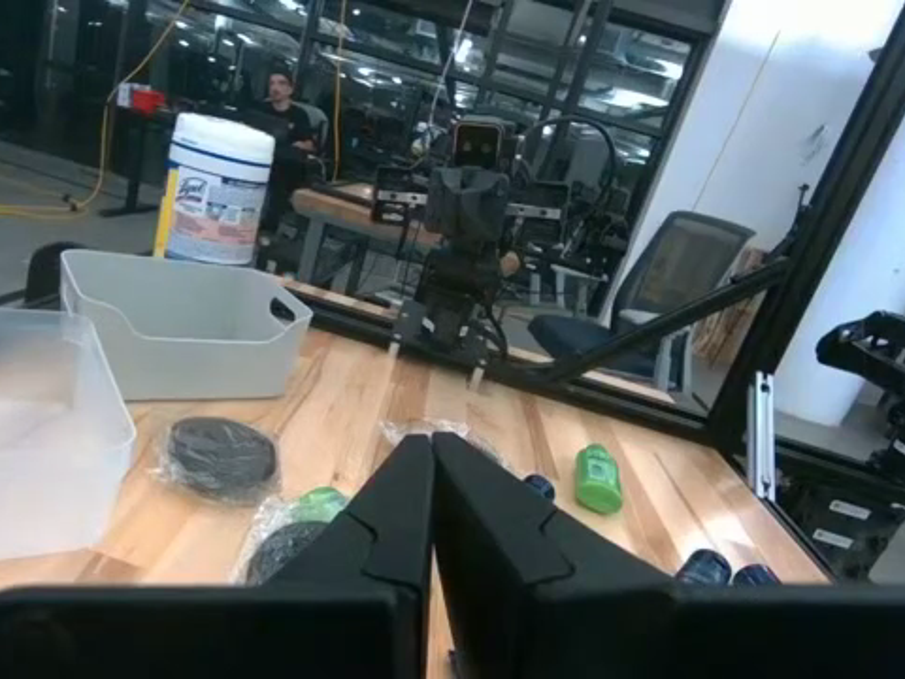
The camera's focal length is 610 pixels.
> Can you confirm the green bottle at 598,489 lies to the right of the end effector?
yep
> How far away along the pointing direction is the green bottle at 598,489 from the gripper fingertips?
34.2 cm
